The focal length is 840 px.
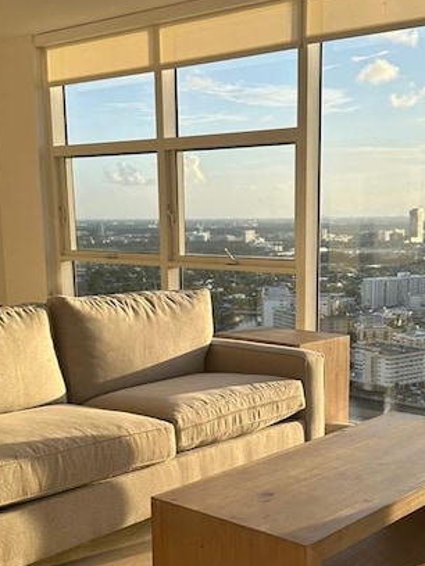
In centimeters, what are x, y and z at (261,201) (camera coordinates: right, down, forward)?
(29, -47, 500)

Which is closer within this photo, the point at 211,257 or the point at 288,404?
the point at 288,404

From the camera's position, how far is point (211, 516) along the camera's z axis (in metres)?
2.19

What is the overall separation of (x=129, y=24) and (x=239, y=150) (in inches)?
44.9

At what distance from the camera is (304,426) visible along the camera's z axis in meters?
3.80

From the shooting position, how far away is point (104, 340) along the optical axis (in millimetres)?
3704

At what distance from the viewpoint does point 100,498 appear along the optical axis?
2.93m

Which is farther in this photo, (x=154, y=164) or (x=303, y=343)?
(x=154, y=164)

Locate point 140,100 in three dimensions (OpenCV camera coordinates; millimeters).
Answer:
(-460, -1174, 5668)

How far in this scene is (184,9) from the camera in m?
5.18

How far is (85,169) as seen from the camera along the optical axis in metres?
6.06

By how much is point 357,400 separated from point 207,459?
151 cm

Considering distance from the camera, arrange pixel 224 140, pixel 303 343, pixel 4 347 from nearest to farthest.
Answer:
pixel 4 347 < pixel 303 343 < pixel 224 140

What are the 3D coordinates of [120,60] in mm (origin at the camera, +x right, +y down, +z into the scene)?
(-595, -1435, 5706)

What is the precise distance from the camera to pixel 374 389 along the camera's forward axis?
14.8ft

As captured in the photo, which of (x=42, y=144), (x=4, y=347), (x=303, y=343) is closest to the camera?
(x=4, y=347)

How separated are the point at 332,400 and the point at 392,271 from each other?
2.45ft

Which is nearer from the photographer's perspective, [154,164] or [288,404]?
[288,404]

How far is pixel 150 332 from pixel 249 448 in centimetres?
75

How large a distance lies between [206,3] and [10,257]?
2.49 metres

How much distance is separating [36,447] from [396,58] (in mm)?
2763

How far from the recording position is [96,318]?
372cm
